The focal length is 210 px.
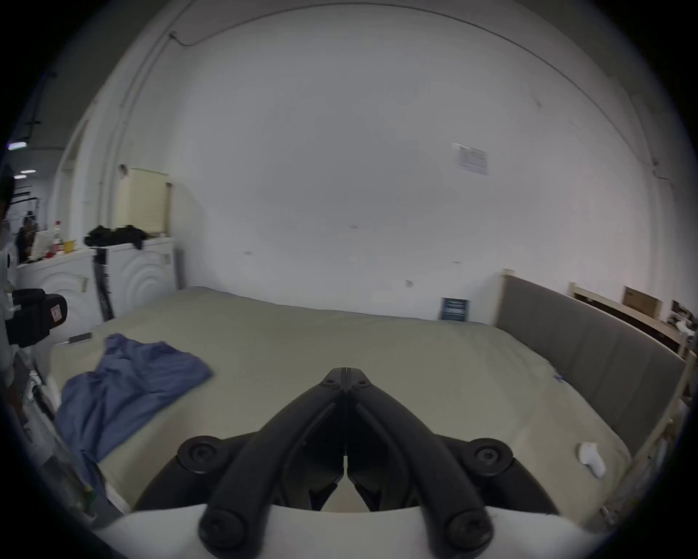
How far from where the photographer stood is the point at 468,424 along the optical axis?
382mm

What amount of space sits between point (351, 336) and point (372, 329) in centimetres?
12.8

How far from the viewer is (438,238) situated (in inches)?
42.59

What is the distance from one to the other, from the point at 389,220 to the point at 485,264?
2.142ft

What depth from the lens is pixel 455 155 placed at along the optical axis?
0.971m

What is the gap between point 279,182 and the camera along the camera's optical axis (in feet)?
3.557

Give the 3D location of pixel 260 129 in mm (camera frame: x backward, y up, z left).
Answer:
(-1012, 957, 565)

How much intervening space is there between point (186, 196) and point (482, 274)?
83.06 inches

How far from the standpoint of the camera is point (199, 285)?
4.198 ft

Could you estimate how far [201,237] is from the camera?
1.202 metres

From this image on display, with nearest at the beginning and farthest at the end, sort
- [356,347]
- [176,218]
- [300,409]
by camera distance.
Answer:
[300,409] → [356,347] → [176,218]

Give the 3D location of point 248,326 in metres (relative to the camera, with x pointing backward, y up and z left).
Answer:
(-0.814, -0.202, 0.437)

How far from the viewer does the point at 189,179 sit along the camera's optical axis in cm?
111.6

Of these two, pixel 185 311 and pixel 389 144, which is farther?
pixel 389 144

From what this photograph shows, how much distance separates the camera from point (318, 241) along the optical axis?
44.82 inches

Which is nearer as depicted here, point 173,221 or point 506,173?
point 506,173

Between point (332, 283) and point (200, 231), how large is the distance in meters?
1.024

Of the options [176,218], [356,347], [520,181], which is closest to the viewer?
[356,347]

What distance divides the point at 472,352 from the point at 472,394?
0.935 ft

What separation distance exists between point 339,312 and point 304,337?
33.8 cm

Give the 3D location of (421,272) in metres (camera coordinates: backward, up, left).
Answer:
(-1.129, 0.041, -0.409)

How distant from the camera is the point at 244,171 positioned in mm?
1081
